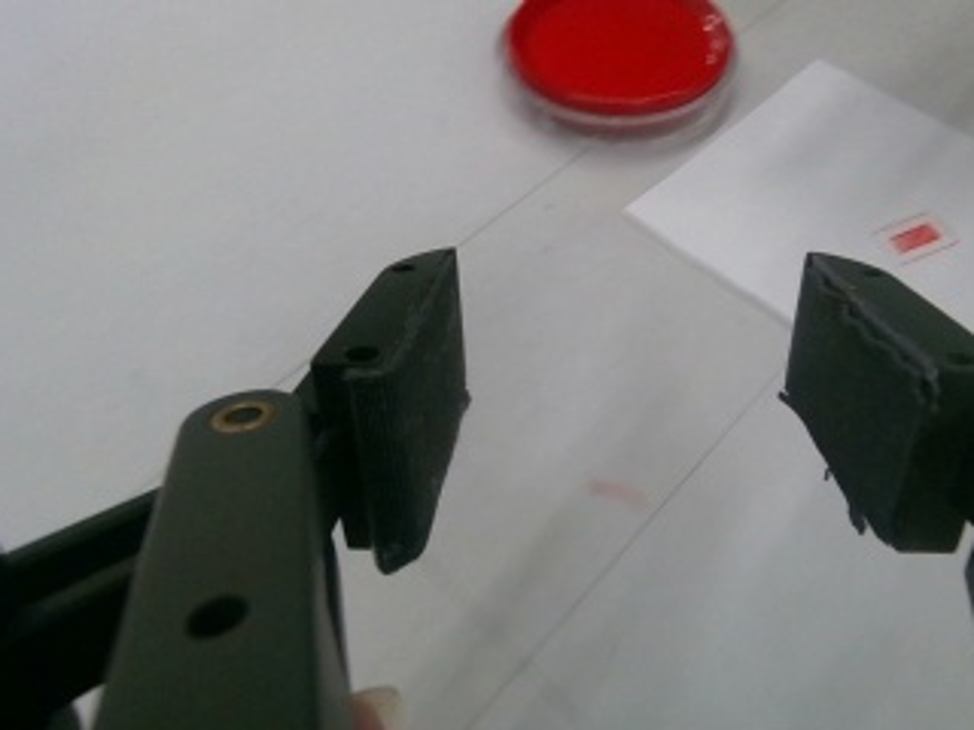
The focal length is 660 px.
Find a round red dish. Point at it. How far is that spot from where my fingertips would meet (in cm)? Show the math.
Where the fingertips would meet: at (613, 336), depth ≈ 10.8 cm
Round red dish: at (622, 59), depth ≈ 21.6 cm
Forward = object depth − fingertip depth = 21.6 − 10.8 = 10.8 cm
Right of the fingertips ≈ 0.8 cm
Down from the fingertips ≈ -9.6 cm
Total distance = √(forward² + right² + down²) = √(10.8² + 0.8² + (-9.6)²) = 14.5 cm
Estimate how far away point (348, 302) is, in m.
0.18
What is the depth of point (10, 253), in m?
0.19
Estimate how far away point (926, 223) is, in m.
0.20
